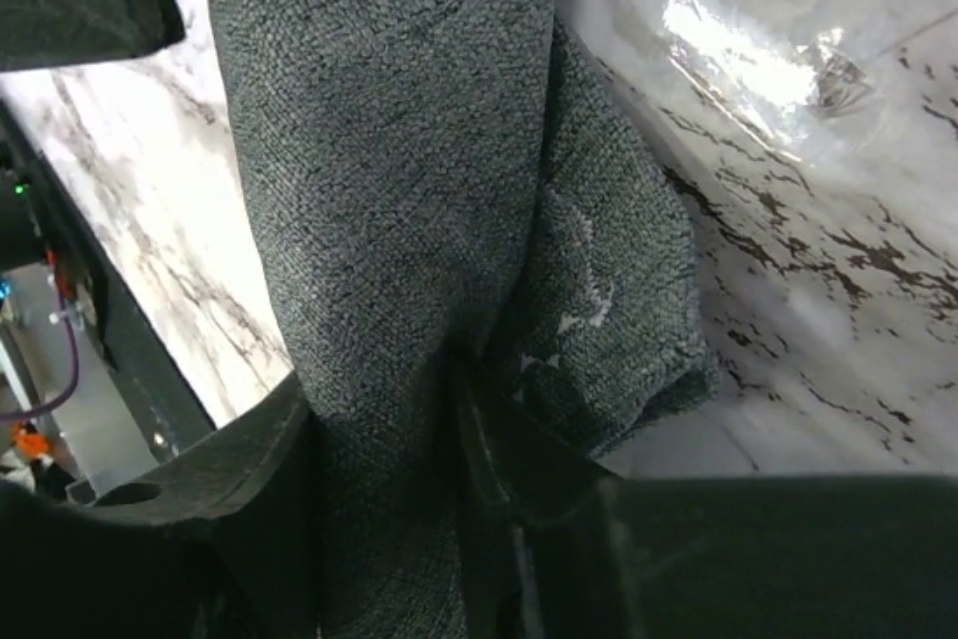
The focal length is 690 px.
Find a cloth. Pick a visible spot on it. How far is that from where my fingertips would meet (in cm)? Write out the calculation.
Where the fingertips would meet: at (393, 360), depth ≈ 14.9 cm
Cloth: at (449, 182), depth ≈ 10.3 cm
Ahead = object depth - fingertip depth = 10.3 - 14.9 = -4.6 cm
Right of the fingertips ≈ 1.0 cm
Down from the fingertips ≈ -3.3 cm
Distance = √(ahead² + right² + down²) = √((-4.6)² + 1.0² + (-3.3)²) = 5.7 cm
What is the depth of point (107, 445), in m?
0.602
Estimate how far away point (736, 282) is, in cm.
9.9
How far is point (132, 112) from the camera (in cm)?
28.0
